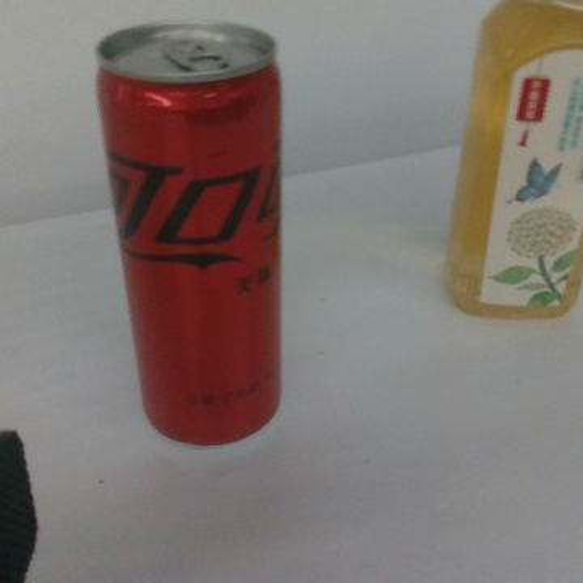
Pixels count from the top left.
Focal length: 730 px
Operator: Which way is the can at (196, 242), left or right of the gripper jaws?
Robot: Left.
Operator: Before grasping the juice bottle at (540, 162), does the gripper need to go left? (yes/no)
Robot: No.
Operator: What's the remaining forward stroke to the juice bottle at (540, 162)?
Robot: 19.9 centimeters.
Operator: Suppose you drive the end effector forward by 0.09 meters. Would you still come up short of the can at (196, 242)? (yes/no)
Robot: Yes.
